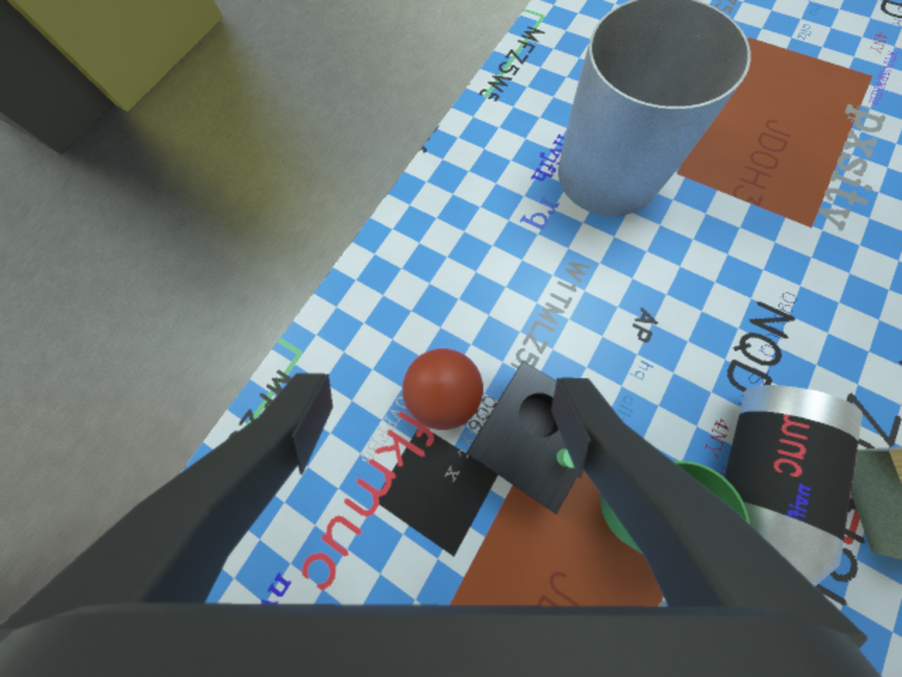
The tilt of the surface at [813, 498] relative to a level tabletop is 7°.
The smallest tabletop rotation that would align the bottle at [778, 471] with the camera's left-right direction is 66°.
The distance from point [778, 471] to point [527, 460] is 5 inches.
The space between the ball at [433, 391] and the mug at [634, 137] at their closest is 6 inches.
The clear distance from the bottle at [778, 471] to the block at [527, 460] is 3 inches.
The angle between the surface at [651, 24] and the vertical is 0°.
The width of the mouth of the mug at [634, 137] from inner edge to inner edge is 3 inches.
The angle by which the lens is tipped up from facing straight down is 17°.
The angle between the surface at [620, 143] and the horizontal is 89°.
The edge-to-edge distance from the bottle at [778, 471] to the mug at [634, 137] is 5 inches.
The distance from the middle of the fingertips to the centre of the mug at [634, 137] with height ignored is 9 inches.
